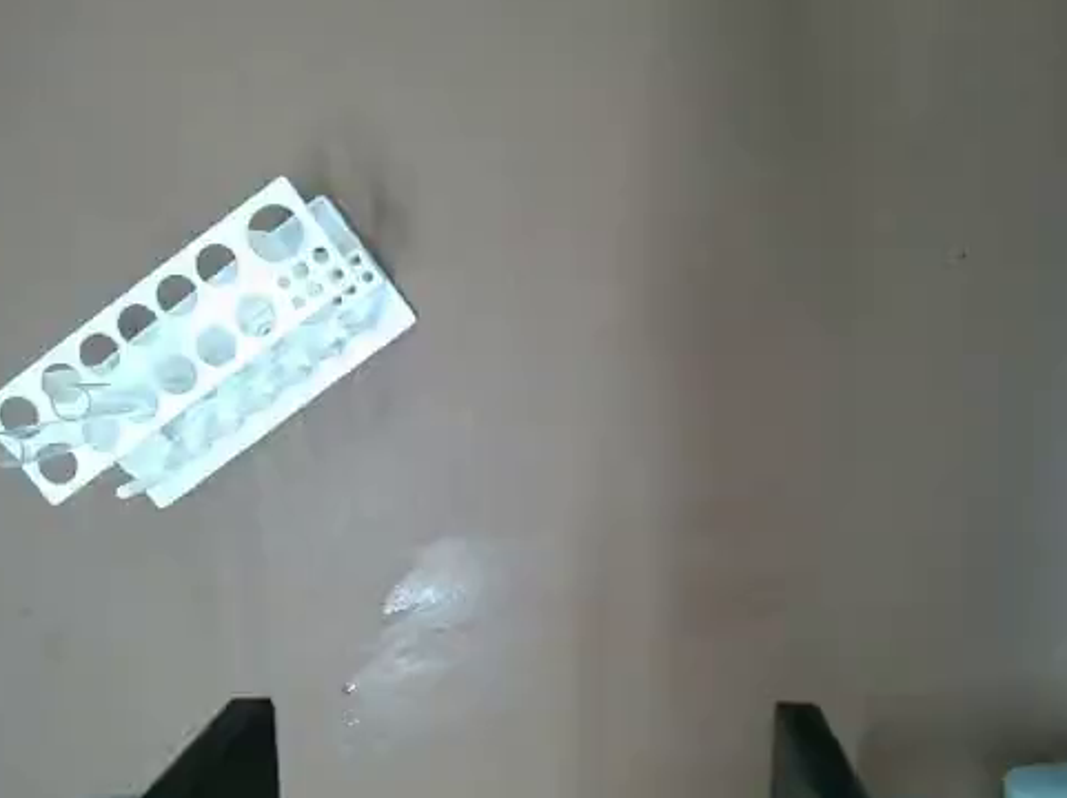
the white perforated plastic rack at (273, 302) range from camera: 0.472 m
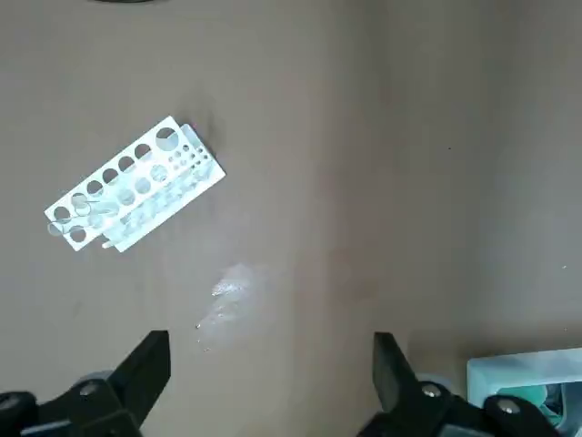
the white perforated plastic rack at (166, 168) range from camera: 0.471 m
